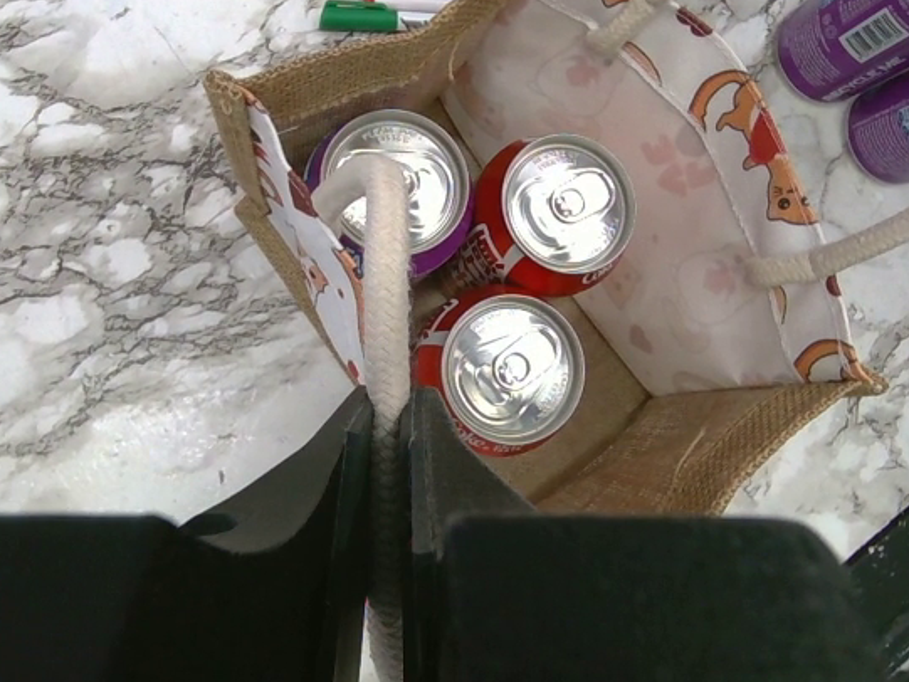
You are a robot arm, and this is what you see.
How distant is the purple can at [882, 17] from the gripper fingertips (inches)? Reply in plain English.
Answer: Estimated at 13.9 inches.
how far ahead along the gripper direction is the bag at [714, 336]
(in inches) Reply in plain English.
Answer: Roughly 3.5 inches.
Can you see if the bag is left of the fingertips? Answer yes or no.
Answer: No
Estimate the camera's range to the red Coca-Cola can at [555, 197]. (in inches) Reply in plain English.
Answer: About 9.6 inches from the camera.
